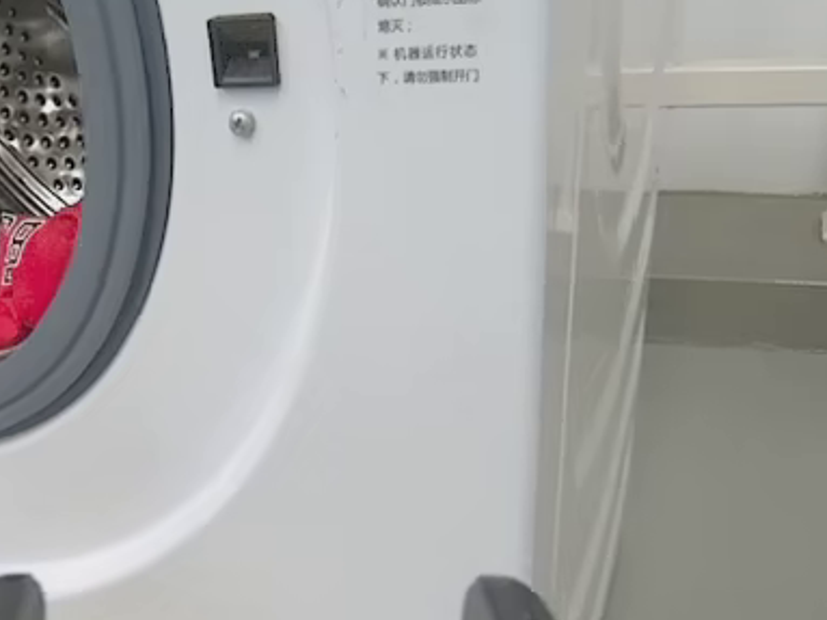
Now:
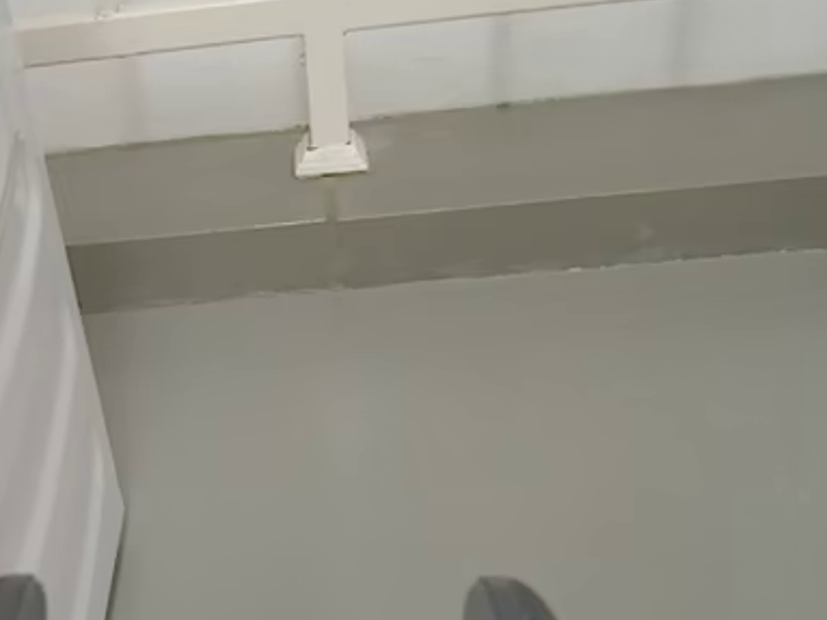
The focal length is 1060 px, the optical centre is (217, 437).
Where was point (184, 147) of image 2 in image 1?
[695, 200]
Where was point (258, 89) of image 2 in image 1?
[778, 152]
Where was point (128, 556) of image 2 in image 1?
[625, 557]
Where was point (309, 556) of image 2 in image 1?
[812, 594]
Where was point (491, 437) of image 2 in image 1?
out of view
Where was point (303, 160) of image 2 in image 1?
out of view
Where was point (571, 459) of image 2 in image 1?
out of view
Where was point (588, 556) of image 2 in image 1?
out of view
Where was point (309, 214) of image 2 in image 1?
out of view
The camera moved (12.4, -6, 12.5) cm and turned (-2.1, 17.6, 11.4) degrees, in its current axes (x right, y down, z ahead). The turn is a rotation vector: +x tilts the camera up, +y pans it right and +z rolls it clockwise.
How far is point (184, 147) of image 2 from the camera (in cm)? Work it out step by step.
Match in image 1: (695, 200)
Lens distortion: small
Without the rotation = (695, 200) rotated by (2.1, -17.6, -11.4) degrees = (291, 126)
Shift in x = 291 - 184 = 107 px
Pixels from centre = 291 - 217 = 74 px
Depth = (focal length * move right - pixels from centre * move ahead) / shift = (1060 * 12.4 - 74 * 12.5) / 107 = (13144 - 925) / 107 = 12219 / 107 = 114.2 cm
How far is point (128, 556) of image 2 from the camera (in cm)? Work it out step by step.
Match in image 1: (625, 557)
Lens distortion: small
Without the rotation = (625, 557) rotated by (2.1, -17.6, -11.4) degrees = (293, 465)
Shift in x = 293 - 128 = 165 px
Pixels from centre = 293 - 217 = 76 px
Depth = (focal length * move right - pixels from centre * move ahead) / shift = (1060 * 12.4 - 76 * 12.5) / 165 = (13144 - 950) / 165 = 12194 / 165 = 73.9 cm
